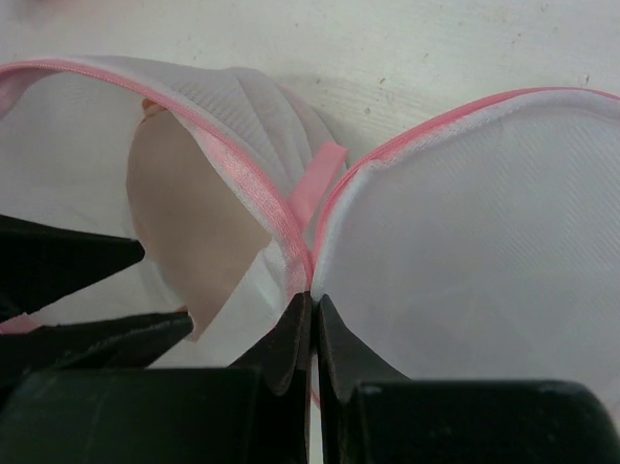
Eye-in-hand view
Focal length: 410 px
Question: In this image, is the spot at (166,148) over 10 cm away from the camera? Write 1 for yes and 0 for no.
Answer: 1

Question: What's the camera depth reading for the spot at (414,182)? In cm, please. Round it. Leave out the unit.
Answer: 13

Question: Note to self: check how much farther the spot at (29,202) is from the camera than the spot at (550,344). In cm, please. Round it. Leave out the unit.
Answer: 6

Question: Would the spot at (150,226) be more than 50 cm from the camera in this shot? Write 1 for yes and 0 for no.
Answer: 0

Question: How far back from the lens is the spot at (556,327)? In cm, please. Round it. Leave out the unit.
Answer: 17

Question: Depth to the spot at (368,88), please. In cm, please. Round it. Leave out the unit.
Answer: 25

